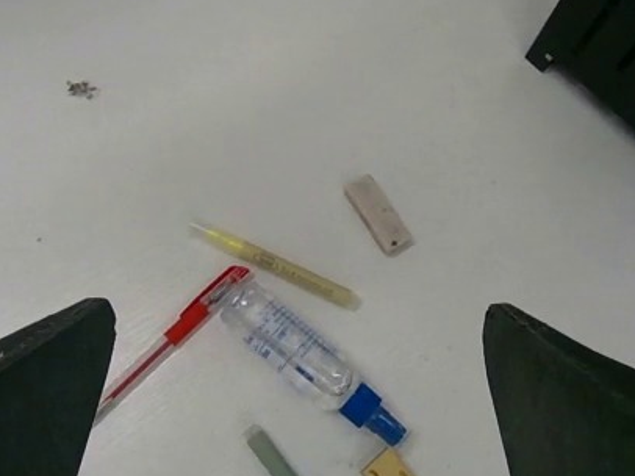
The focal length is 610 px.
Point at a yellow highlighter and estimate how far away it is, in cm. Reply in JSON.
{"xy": [218, 237], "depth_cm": 40.0}
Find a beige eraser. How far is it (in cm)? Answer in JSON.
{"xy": [363, 193], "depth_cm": 41.4}
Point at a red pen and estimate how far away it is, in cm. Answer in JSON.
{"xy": [200, 310], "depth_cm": 37.9}
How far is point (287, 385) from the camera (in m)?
0.37
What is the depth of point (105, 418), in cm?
35.7
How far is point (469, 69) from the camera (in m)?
0.47
